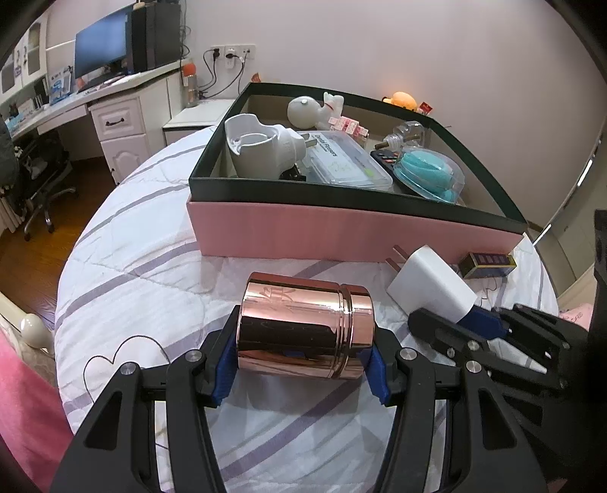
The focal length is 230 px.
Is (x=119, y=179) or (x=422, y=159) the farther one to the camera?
(x=119, y=179)

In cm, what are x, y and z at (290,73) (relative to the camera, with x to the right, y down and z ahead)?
(-4.4, -95.6, 100.4)

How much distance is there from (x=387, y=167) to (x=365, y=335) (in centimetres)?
19.9

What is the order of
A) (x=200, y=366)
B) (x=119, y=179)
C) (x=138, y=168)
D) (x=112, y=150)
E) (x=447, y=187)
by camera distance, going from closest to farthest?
(x=200, y=366) → (x=447, y=187) → (x=138, y=168) → (x=112, y=150) → (x=119, y=179)

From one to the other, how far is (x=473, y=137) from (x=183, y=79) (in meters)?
1.874

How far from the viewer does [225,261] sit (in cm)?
14.4

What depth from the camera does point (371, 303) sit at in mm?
91

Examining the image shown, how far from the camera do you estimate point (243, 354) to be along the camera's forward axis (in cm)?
8.0

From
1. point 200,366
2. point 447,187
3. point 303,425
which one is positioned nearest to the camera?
point 200,366

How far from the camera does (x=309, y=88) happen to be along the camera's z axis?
255mm

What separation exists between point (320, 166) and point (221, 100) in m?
1.305

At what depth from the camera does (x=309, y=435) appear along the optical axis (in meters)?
0.086

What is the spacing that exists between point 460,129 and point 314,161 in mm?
1643

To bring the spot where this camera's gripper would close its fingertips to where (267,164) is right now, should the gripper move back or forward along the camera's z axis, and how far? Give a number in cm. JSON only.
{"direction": "forward", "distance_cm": 2.1}

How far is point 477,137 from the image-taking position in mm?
1157

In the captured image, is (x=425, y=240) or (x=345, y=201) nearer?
(x=345, y=201)

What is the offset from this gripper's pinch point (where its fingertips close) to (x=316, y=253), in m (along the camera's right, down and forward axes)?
(0.012, -0.032, 0.019)

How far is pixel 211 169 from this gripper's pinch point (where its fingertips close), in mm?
103

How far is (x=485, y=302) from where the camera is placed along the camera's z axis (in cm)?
14.9

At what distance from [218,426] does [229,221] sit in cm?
10.8

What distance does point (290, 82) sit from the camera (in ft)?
3.425

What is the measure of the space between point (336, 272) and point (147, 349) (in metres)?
0.125

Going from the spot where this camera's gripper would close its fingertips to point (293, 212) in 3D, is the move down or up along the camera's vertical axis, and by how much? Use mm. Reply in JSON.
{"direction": "up", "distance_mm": 54}

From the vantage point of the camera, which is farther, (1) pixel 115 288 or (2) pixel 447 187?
(2) pixel 447 187

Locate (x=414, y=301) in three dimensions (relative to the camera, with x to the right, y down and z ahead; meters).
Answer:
(0.072, 0.032, 0.130)

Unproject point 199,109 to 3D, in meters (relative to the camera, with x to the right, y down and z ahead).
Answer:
(-0.524, -0.748, 0.999)

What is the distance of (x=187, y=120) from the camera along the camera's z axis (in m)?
0.912
